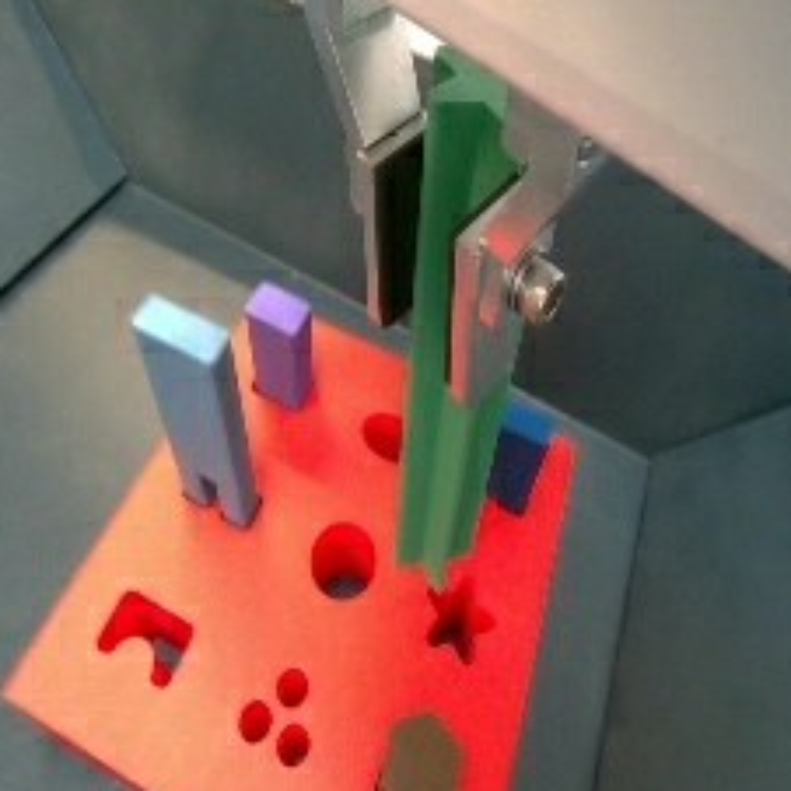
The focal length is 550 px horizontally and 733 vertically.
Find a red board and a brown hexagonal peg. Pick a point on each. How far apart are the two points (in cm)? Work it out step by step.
Red board: at (187, 638), depth ≈ 29.0 cm
Brown hexagonal peg: at (414, 789), depth ≈ 20.3 cm
Difference in the image plane ≈ 12.2 cm
Depth difference = 29.0 - 20.3 = 8.7 cm
Distance = √(difference in the image plane² + depth difference²) = √(12.2² + 8.7²) = 15.0 cm
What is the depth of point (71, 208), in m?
0.463
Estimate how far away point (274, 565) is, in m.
0.293
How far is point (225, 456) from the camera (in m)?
0.261
